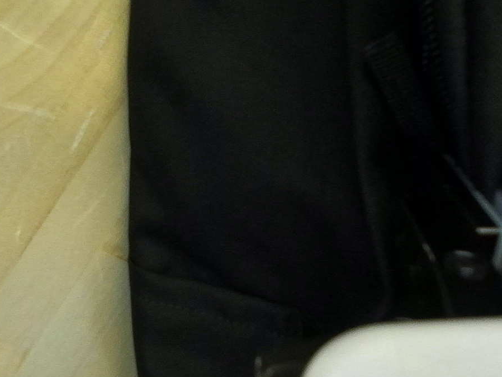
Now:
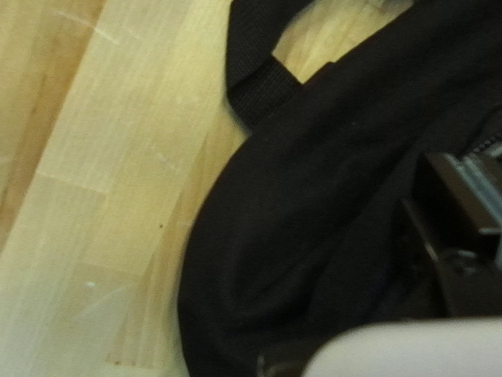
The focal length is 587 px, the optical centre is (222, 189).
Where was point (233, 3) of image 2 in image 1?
out of view
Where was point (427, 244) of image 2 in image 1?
on the gripper
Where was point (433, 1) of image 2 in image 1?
out of view
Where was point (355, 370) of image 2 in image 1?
on the gripper
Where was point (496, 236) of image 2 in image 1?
on the gripper
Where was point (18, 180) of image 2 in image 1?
out of view
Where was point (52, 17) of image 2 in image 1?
out of view
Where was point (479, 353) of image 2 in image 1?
on the gripper
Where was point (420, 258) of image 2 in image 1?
on the gripper
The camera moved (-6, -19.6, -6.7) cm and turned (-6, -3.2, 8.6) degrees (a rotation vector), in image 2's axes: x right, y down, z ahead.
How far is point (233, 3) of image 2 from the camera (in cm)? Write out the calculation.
In image 1: out of view, so can't triangulate
Depth by eye ~ 22.2 cm
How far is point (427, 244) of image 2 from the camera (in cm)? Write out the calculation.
In image 1: it moves with the camera, so can't triangulate
Depth by eye ~ 13.4 cm
